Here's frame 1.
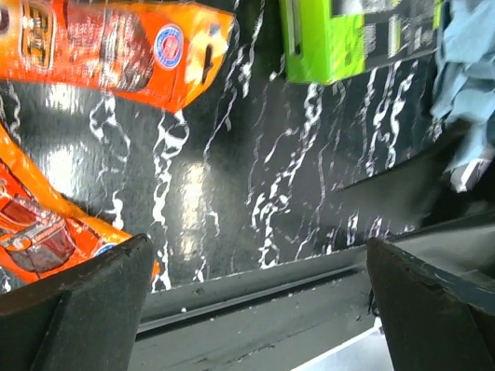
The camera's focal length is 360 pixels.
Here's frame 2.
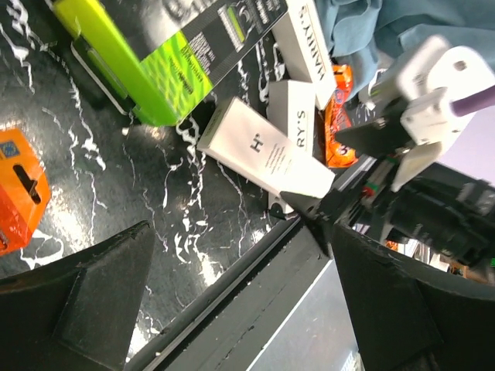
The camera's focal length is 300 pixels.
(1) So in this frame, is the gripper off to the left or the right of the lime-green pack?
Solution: right
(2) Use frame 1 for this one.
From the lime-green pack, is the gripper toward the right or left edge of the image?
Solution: left
